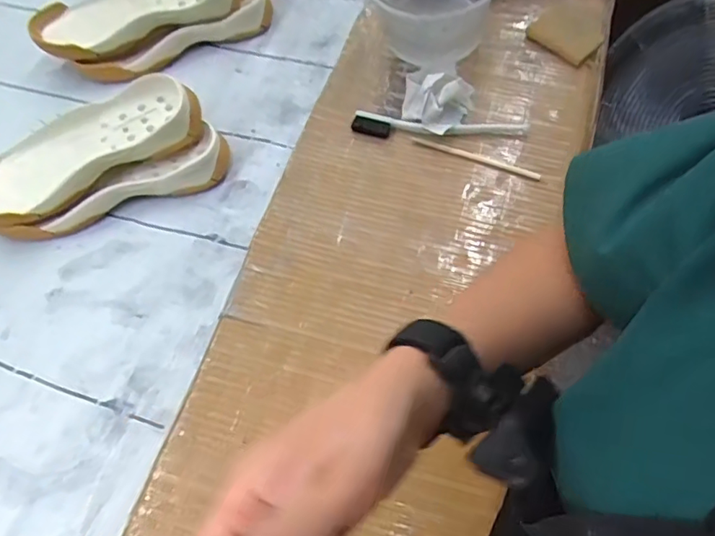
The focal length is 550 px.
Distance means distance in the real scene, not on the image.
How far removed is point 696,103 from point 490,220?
785 millimetres

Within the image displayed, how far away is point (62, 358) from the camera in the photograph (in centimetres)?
50.3

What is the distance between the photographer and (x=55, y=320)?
521 mm

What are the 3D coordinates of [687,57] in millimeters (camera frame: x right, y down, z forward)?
(572, -365, 913)

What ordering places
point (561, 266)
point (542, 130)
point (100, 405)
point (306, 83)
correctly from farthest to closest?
point (306, 83)
point (542, 130)
point (100, 405)
point (561, 266)

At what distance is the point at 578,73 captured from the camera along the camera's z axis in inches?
22.10

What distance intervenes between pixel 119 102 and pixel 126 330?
0.237 m

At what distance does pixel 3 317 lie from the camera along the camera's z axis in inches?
20.78

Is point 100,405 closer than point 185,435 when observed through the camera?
No

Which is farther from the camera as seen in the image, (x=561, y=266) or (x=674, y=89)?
(x=674, y=89)

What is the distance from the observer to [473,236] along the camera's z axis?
1.577 feet

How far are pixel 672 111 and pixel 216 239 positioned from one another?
2.978 ft

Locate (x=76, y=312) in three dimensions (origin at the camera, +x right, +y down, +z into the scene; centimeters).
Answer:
(-25.5, 4.1, 52.3)

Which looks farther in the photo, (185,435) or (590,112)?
(590,112)

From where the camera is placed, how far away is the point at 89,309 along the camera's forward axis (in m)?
0.523

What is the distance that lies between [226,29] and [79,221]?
291 millimetres

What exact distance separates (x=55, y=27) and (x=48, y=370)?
1.363 ft

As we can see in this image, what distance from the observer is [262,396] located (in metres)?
0.432

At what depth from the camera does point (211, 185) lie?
0.574 meters

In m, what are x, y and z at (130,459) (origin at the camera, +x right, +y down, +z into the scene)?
(-0.180, 0.154, 0.452)

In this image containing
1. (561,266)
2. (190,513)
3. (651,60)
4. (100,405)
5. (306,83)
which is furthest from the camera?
(651,60)

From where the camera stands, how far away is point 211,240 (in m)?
0.548

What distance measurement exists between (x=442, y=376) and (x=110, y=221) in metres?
0.431
